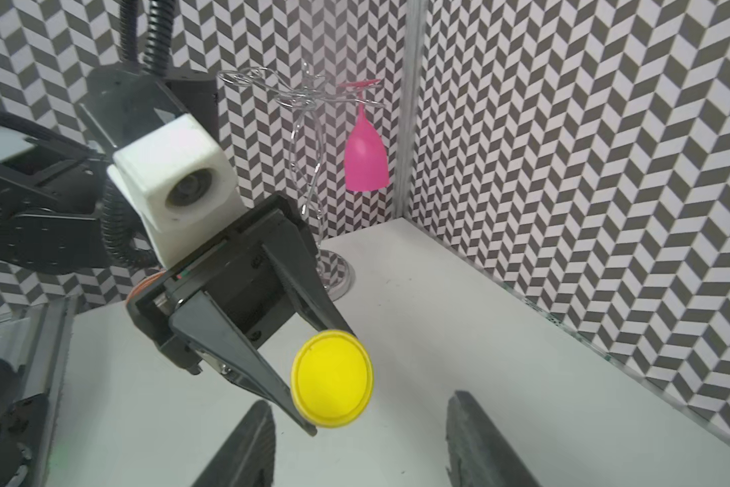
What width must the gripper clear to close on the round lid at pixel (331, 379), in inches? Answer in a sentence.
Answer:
The round lid at pixel (331, 379) is approximately 1.3 inches in width.
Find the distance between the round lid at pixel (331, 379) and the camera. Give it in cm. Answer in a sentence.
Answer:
The round lid at pixel (331, 379) lies at roughly 13.3 centimetres from the camera.
